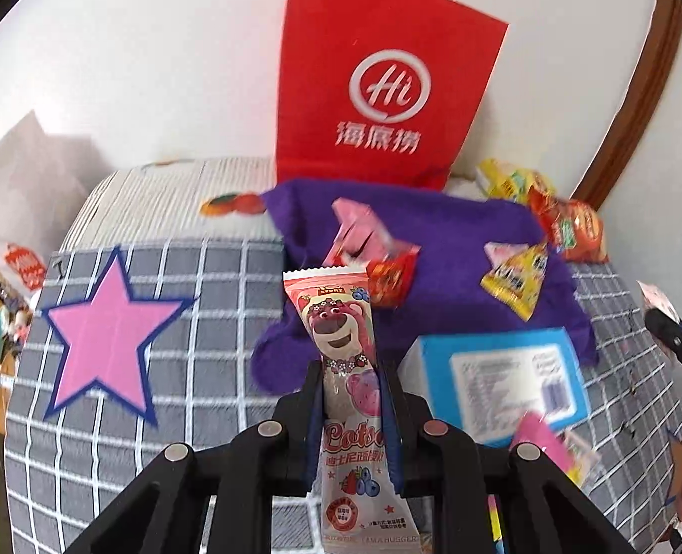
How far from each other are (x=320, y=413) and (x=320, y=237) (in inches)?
9.57

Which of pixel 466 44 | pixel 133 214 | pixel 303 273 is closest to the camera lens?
pixel 303 273

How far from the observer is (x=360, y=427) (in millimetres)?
95

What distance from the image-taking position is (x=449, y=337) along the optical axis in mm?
205

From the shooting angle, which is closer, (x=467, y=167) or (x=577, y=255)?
(x=577, y=255)

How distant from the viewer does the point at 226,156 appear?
419 mm

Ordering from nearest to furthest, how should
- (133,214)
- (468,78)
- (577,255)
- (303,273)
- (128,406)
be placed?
(303,273), (128,406), (468,78), (133,214), (577,255)

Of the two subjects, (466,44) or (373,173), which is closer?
(466,44)

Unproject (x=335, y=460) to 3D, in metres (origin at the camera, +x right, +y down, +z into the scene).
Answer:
(-0.002, 0.061, 0.090)

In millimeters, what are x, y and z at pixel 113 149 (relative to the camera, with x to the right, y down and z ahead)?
(-357, -203, 354)

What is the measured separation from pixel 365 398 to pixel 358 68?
29.1 centimetres

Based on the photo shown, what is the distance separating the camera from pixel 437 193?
364 millimetres

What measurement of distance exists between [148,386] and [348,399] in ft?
0.626

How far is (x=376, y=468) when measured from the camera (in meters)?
0.088

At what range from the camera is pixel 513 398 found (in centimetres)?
17.9

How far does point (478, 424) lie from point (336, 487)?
12.4cm

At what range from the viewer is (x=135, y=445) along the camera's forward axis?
6.59 inches

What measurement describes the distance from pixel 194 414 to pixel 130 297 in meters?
0.133

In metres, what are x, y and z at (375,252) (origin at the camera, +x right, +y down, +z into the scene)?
(0.030, -0.021, 0.267)

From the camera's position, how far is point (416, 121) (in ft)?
1.004

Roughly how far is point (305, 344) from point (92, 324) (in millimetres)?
212

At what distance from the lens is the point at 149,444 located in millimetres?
172

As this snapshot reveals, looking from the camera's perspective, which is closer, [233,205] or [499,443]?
[499,443]
